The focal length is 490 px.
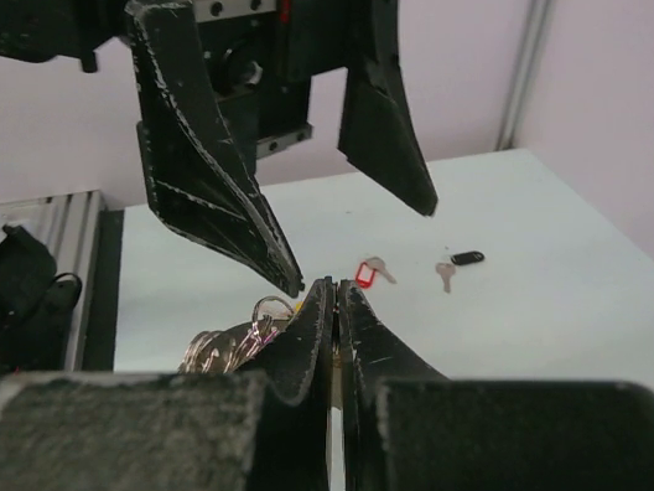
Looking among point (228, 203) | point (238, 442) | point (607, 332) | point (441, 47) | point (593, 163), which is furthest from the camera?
point (441, 47)

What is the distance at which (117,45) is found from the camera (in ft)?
2.14

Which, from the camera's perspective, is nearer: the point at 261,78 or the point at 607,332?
the point at 261,78

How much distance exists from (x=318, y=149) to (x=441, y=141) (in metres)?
0.24

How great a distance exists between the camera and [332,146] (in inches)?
33.22

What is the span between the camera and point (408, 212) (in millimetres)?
741

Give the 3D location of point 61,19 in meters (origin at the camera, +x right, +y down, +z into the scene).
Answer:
(-0.139, -0.119, 0.253)

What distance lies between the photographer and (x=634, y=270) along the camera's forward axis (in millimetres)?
642

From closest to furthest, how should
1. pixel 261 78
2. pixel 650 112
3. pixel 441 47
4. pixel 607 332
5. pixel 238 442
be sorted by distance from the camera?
pixel 238 442 < pixel 261 78 < pixel 607 332 < pixel 650 112 < pixel 441 47

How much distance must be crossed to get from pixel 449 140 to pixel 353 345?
868 millimetres

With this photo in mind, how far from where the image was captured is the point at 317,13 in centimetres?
22.9

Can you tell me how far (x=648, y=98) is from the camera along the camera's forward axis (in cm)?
61.4

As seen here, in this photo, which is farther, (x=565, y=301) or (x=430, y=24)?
(x=430, y=24)

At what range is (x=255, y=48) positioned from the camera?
235 mm

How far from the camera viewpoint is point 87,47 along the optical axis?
268 mm

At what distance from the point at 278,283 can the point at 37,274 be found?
383mm

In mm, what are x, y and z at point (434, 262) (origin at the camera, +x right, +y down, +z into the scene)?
(146, 23, 658)

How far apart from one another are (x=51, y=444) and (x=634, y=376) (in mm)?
615

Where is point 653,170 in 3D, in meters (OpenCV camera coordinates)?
(0.437, -0.100, 0.627)

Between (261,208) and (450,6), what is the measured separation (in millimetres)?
678

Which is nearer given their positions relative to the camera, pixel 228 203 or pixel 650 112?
pixel 228 203

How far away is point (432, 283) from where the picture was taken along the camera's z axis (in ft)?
2.06

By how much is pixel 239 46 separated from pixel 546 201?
66.6 cm
